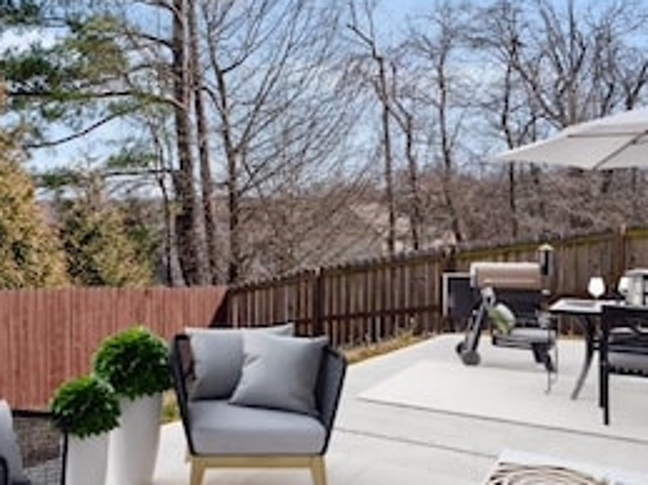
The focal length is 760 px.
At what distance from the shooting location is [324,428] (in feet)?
12.0

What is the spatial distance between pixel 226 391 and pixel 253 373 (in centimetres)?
21

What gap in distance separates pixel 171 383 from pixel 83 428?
1.92ft

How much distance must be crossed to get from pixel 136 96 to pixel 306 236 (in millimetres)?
3360

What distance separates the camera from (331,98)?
1139cm

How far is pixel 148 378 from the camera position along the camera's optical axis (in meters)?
3.69

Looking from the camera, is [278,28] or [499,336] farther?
[278,28]

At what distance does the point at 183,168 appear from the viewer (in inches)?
424

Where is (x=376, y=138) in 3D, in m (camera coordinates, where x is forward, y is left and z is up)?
(13.70, -0.85, 1.86)

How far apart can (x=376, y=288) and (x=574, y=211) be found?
7.53 m

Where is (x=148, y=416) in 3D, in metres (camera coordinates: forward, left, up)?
(3.78, 0.90, -0.88)

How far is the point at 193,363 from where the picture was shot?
3.99 m

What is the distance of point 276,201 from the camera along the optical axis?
36.8 feet

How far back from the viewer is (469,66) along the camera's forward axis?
16.2 meters

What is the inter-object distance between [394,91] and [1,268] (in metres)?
9.06

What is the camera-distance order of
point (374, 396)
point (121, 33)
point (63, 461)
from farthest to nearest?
point (121, 33) → point (374, 396) → point (63, 461)

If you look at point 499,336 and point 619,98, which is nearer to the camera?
point 499,336

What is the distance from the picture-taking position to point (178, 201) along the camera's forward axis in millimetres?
10944

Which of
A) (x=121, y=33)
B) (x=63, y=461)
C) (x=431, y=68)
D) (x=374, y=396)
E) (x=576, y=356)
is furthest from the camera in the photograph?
(x=431, y=68)

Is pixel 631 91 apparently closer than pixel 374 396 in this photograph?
No

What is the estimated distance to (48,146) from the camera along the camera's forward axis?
33.4ft

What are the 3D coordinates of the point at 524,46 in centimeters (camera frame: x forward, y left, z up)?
(1635, -399, 408)

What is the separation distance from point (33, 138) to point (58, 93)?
825mm
